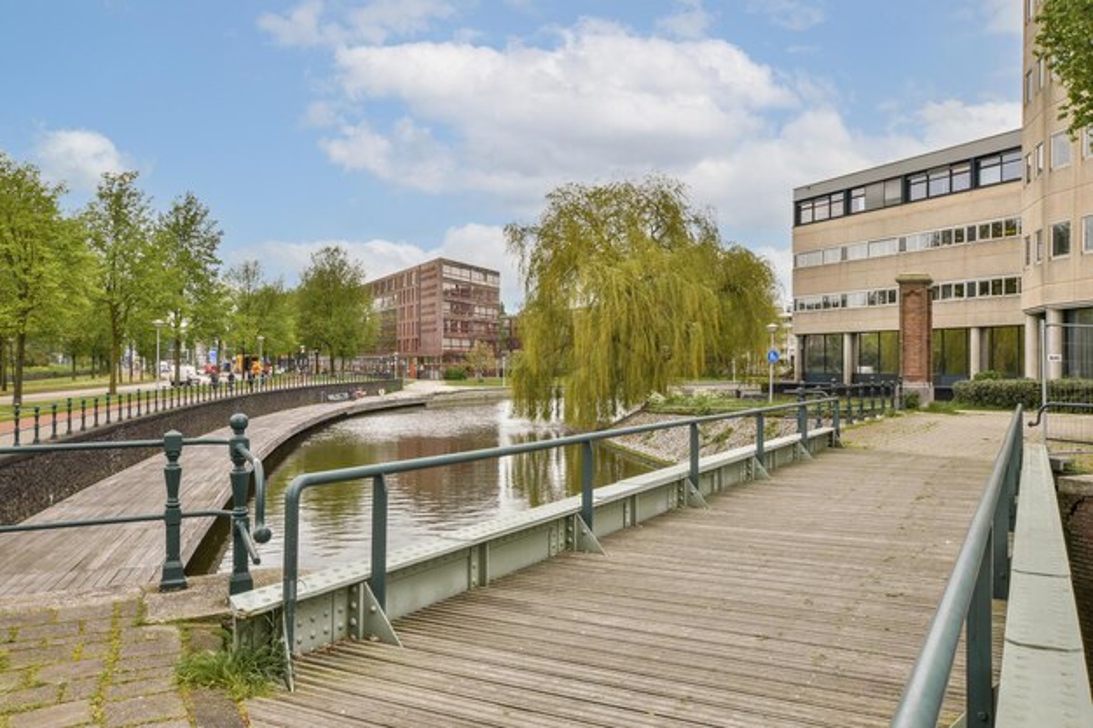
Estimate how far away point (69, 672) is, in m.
4.535
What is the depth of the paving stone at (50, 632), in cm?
518.8
